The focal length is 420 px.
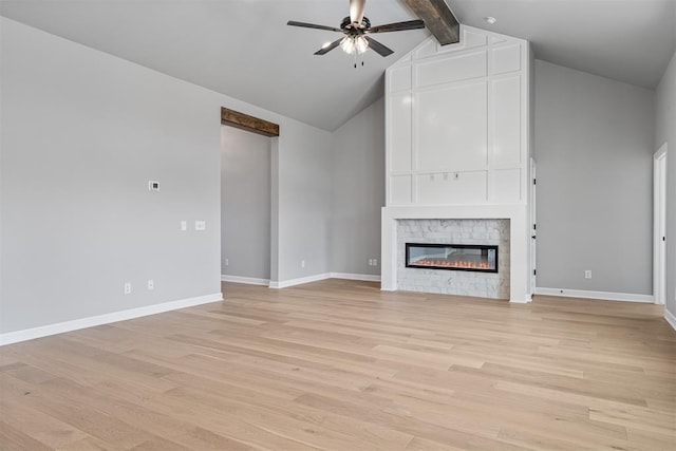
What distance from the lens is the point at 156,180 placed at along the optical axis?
16.5ft

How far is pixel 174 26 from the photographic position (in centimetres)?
445

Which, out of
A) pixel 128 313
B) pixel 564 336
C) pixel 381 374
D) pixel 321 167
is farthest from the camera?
pixel 321 167

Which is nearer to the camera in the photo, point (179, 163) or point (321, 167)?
point (179, 163)

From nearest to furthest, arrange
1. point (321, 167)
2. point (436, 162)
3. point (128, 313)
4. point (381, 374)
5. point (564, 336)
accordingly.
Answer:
1. point (381, 374)
2. point (564, 336)
3. point (128, 313)
4. point (436, 162)
5. point (321, 167)

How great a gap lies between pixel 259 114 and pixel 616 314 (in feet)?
18.2

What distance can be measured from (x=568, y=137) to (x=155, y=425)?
634 centimetres

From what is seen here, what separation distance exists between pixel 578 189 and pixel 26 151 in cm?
677

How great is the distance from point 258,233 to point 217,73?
297cm

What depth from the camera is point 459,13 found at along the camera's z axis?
5.60m

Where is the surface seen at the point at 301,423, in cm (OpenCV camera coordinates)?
(-19, 105, 221)

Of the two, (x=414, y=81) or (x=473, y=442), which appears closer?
(x=473, y=442)

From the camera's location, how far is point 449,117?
617cm

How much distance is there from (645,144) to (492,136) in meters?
2.03

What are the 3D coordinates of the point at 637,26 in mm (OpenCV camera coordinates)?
(3036, -2013, 4219)

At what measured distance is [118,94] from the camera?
4629mm

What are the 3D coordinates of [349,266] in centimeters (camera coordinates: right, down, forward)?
(22, 81, 816)

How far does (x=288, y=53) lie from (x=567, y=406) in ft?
16.5

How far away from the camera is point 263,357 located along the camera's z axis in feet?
10.8

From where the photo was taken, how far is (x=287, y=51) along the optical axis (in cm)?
552

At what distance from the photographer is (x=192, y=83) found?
5441mm

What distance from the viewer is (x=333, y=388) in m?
2.68

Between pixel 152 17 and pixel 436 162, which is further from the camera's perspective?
pixel 436 162
